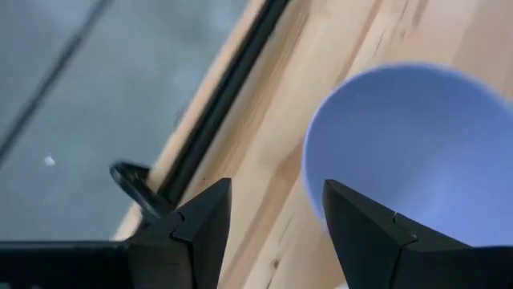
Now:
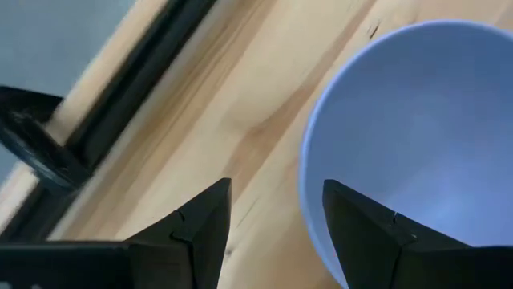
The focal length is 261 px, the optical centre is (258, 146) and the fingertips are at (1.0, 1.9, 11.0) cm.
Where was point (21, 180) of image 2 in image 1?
[133, 218]
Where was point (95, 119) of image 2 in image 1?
[174, 173]
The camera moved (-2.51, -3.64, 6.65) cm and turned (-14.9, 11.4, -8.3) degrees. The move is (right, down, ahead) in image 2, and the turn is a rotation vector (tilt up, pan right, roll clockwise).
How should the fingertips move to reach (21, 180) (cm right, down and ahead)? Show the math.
Same point in image 1: (133, 218)
Lens distortion: small
With the camera's turn undone = (133, 218) rotated by (14.9, -11.4, 8.3) degrees = (61, 129)
Disparity in y = 129 - 180 = -51 px
Pixels from centre = 129 - 146 = -17 px
Depth = (focal length * move down - pixels from centre * move ahead) / disparity = (261 * (-3.64) - (-17) * 6.65) / (-51) = (-950.04 - (-113.05)) / (-51) = -836.99 / (-51) = 16.4 cm
Right of the camera ≈ -15.1 cm
Down from the camera ≈ 2.1 cm
From the fingertips = (right, down, depth) - fingertips = (-15.1, 2.1, 16.4) - (1.0, 1.9, 11.0) = (-16.1, 0.2, 5.4) cm
Would closing now pinch that exact spot? no
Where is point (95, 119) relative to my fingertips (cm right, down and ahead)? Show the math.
Same point in image 1: (174, 173)
Lens distortion: small
With the camera's turn undone = (174, 173) rotated by (14.9, -11.4, 8.3) degrees = (112, 86)
Disparity in y = 86 - 119 = -33 px
Pixels from centre = 86 - 146 = -60 px
Depth = (focal length * move down - pixels from centre * move ahead) / disparity = (261 * (-3.64) - (-60) * 6.65) / (-33) = (-950.04 - (-399)) / (-33) = -551.04 / (-33) = 16.7 cm
Right of the camera = (x - centre x) * depth / focal length = (95 - 258) * 16.7 / 261 = -10.4 cm
Down from the camera = (y - centre y) * depth / focal length = (119 - 146) * 16.7 / 261 = -1.7 cm
From the fingertips = (right, down, depth) - fingertips = (-10.4, -1.7, 16.7) - (1.0, 1.9, 11.0) = (-11.4, -3.6, 5.7) cm
Would closing now pinch that exact spot? no
